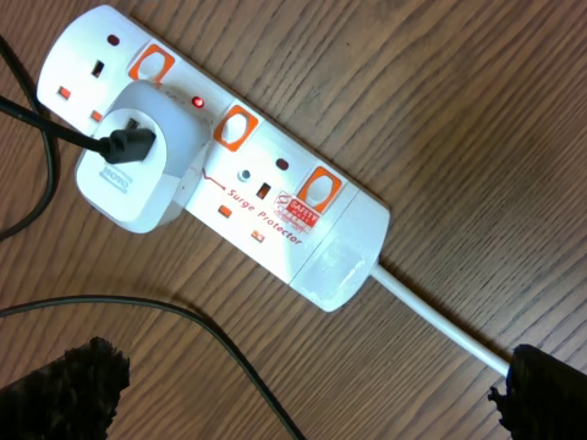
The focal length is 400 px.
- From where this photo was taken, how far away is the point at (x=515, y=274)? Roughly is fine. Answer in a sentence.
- It's roughly 22 cm from the lens.
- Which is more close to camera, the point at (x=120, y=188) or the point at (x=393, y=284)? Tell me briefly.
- Looks like the point at (x=120, y=188).
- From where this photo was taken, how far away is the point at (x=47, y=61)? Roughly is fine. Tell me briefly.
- Roughly 22 cm.
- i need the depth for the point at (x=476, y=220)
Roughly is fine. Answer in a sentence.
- I'd estimate 22 cm.
